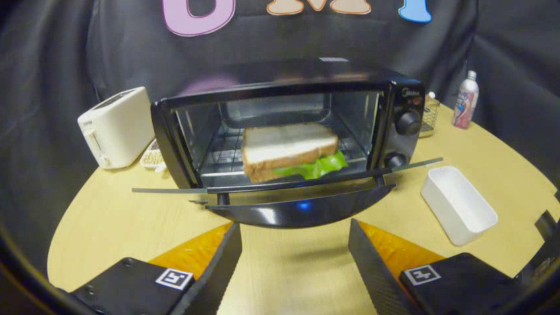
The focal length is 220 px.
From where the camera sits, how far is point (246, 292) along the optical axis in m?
0.204

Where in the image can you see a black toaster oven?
[292,124]

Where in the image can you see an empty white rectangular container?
(458,203)

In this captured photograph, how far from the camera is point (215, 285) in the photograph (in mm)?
84

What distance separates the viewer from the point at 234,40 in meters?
0.564

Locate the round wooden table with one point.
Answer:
[88, 217]

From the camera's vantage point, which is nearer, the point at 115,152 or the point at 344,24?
the point at 115,152

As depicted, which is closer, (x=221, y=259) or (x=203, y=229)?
(x=221, y=259)

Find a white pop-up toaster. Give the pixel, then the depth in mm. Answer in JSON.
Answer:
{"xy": [116, 126], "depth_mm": 359}

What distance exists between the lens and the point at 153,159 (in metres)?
0.402

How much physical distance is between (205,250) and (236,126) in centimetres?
33.1

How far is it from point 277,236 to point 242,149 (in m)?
0.137

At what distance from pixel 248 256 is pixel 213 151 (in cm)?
19.2

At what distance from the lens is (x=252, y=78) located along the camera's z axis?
0.784ft

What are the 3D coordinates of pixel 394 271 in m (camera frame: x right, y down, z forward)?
(0.050, 0.061, 0.075)

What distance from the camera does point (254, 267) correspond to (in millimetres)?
234

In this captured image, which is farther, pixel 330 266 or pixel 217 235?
pixel 330 266

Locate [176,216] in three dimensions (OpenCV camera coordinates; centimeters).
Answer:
(-16.0, 10.6, 29.6)

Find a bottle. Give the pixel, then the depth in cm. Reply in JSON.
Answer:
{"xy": [465, 100], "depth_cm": 42.5}

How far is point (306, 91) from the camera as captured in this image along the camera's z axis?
20.9 centimetres

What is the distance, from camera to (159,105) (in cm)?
20.0

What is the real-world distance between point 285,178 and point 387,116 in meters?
0.152
